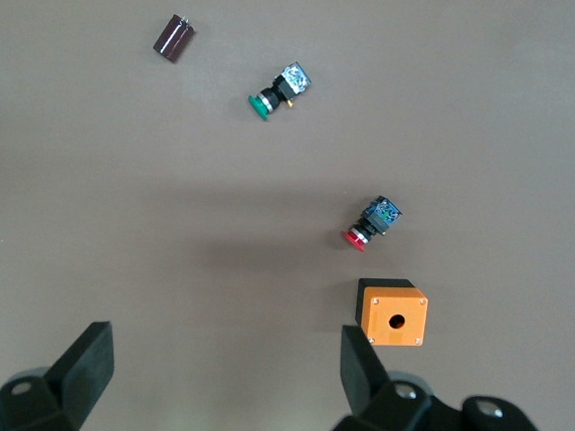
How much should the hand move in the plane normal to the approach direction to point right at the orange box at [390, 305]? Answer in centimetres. 19.4 cm to the right and 13.3 cm down
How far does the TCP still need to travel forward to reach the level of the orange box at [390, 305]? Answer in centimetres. 33.8 cm
